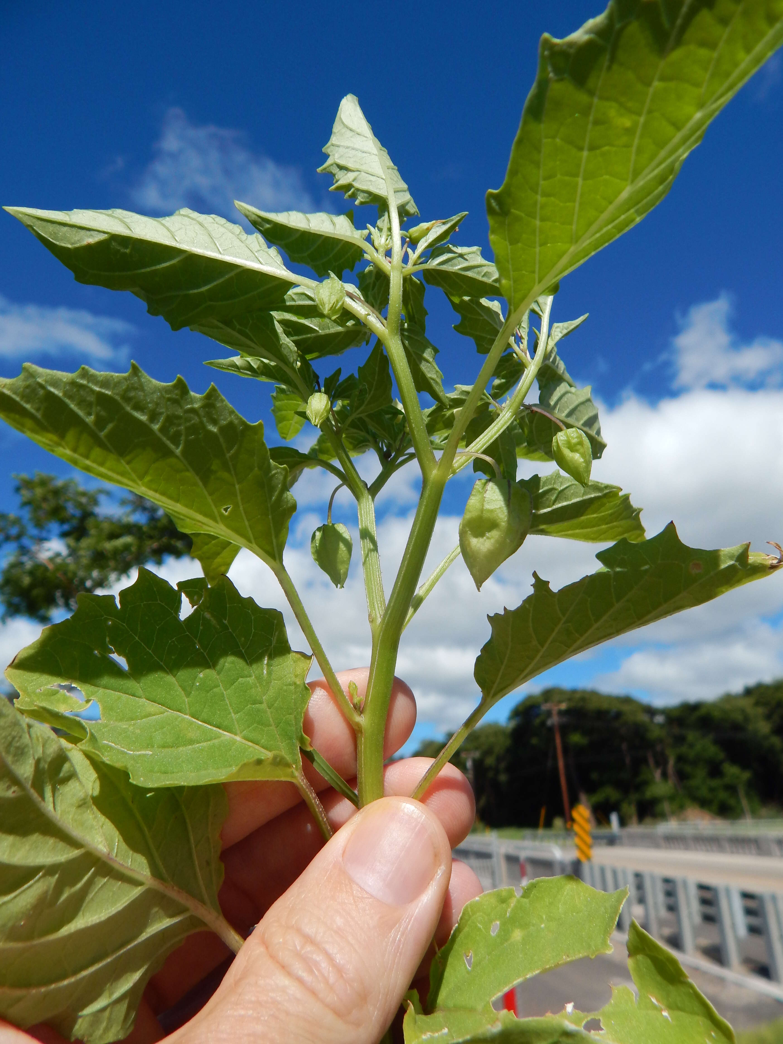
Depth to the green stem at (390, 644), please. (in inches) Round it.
6 in or so.

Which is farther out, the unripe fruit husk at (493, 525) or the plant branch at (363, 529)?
the plant branch

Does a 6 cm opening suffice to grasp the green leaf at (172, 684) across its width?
yes

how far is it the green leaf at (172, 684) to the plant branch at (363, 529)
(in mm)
~50 mm

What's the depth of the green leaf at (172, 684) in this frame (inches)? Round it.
Estimated at 6 in.

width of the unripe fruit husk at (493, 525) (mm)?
Probably around 12 mm.

